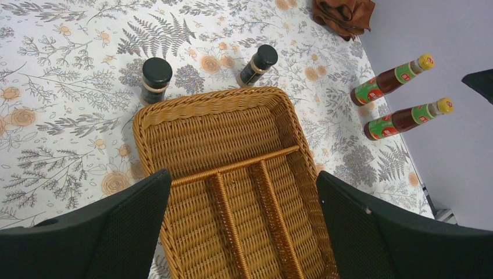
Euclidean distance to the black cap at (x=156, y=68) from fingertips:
0.270m
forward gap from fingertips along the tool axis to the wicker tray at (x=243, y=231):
0.083m
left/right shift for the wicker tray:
Left 0.005m
